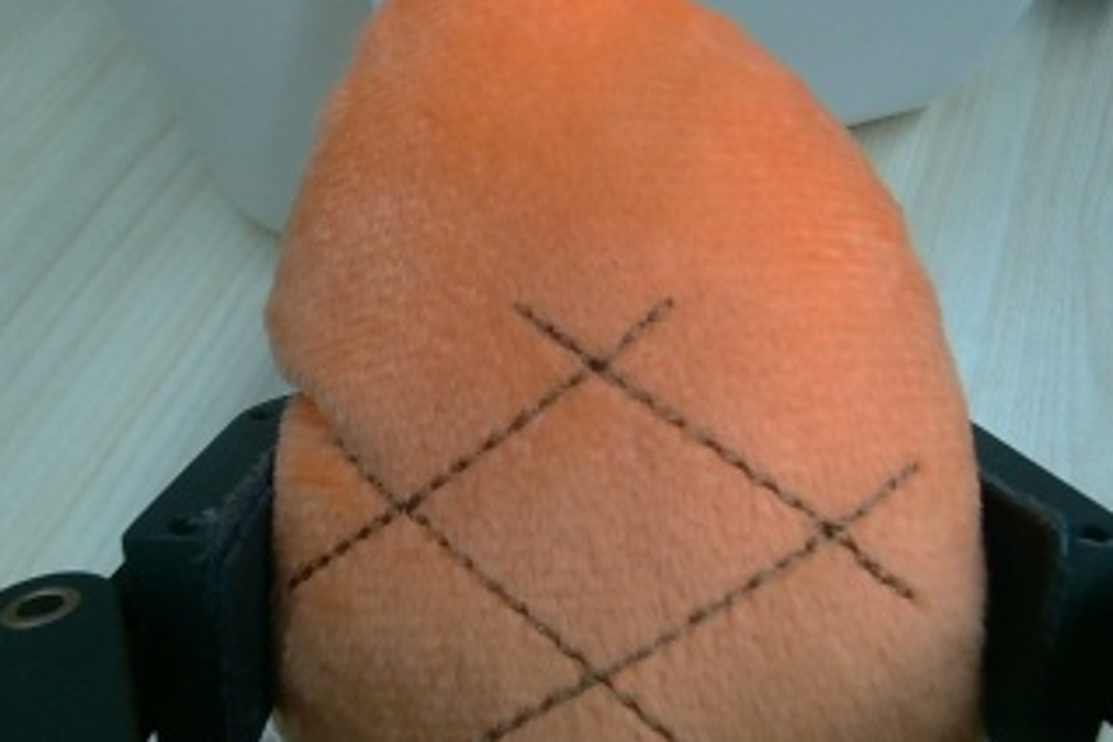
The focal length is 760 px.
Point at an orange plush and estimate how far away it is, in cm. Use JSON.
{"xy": [607, 463], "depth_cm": 6.3}
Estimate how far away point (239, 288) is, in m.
0.23
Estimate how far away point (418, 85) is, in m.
0.07
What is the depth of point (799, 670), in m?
0.06
